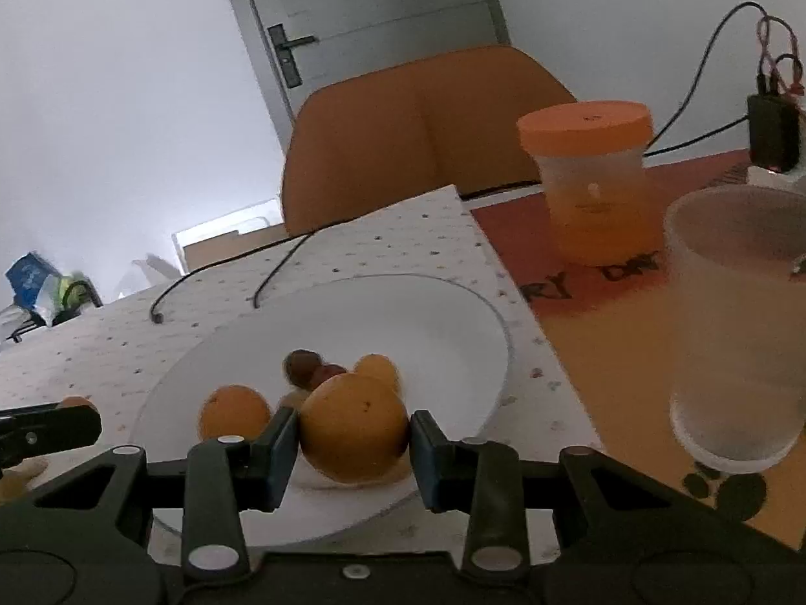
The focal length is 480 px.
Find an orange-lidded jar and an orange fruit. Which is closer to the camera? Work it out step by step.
Orange-lidded jar: at (588, 145), depth ≈ 27.1 cm
Orange fruit: at (351, 420), depth ≈ 13.0 cm
Comparison: 13.0 < 27.1
Closer: orange fruit
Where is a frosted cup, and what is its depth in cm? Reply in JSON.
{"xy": [757, 350], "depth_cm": 11.5}
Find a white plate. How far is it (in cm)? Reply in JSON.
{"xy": [445, 338], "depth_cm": 26.2}
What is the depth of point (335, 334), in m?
0.310
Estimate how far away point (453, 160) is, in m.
0.700
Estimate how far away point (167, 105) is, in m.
1.552
